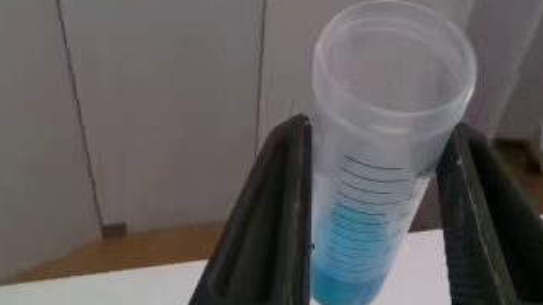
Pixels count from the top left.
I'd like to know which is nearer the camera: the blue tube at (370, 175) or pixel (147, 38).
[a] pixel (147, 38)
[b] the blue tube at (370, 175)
[b]
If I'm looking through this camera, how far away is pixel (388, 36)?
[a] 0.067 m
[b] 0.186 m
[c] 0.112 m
[c]
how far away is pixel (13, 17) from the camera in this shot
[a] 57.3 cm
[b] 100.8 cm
[b]
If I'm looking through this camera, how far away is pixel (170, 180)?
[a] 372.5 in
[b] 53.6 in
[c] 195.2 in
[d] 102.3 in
[b]
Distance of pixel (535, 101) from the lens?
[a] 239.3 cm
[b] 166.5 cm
[b]
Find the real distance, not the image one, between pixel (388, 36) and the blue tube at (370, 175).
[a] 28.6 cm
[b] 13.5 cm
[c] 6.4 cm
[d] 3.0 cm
[d]
